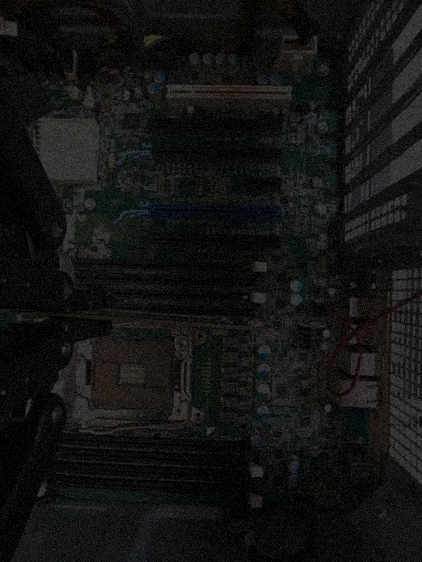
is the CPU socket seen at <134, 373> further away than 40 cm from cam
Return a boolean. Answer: false
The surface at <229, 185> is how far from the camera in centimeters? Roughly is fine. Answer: 27 cm
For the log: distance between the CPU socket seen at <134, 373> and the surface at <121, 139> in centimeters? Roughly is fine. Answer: 17 cm
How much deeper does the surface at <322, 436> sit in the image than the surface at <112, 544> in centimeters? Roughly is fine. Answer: 4 cm
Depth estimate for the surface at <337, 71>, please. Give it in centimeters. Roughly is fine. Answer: 27 cm
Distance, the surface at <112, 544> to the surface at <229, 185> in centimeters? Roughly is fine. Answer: 24 cm
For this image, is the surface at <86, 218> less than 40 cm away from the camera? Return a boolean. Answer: true
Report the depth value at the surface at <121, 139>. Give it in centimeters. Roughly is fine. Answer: 27 cm
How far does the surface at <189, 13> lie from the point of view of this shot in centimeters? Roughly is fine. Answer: 24 cm
